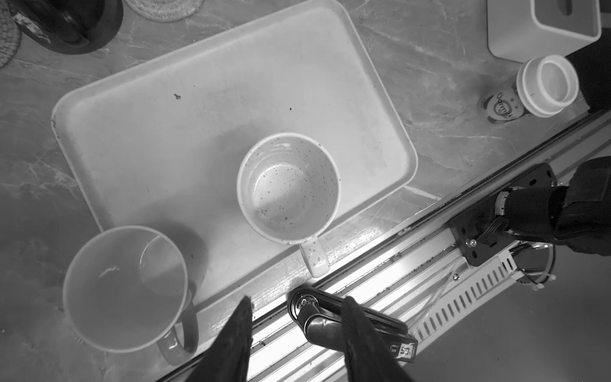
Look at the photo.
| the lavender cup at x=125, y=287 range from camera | 20.9 cm |
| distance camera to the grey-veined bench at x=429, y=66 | 32.9 cm |
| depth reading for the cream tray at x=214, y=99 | 27.1 cm |
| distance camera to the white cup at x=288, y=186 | 26.9 cm |
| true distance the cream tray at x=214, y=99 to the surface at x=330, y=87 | 15.5 cm |
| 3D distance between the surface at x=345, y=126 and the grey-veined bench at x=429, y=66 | 17.1 cm |
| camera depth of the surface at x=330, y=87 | 29.6 cm |
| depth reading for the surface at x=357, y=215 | 27.4 cm |
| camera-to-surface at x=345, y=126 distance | 29.5 cm |
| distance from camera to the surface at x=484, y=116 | 32.7 cm |
